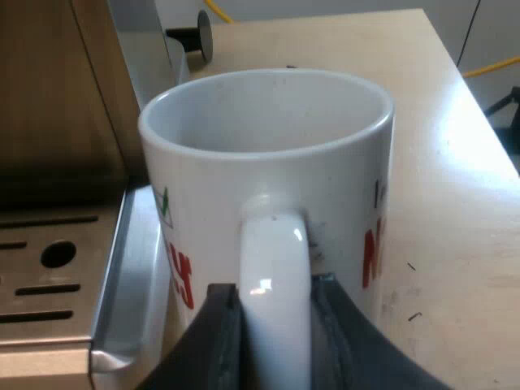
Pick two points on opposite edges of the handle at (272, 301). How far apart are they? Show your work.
Physical span ≈ 1.4 cm
Edges: (241, 301), (309, 301)
Span in the image = 309 − 241 = 68 px
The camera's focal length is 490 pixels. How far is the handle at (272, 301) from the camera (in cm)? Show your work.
Distance from the camera = focal length × physical span ÷ span in the image = 490 × 1.4 ÷ 68 = 10.1 cm
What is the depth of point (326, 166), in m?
0.130
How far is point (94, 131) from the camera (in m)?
0.288
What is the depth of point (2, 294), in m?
0.261
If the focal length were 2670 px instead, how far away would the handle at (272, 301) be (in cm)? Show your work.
Distance from the camera = focal length × physical span ÷ span in the image = 2670 × 1.4 ÷ 68 = 55.0 cm
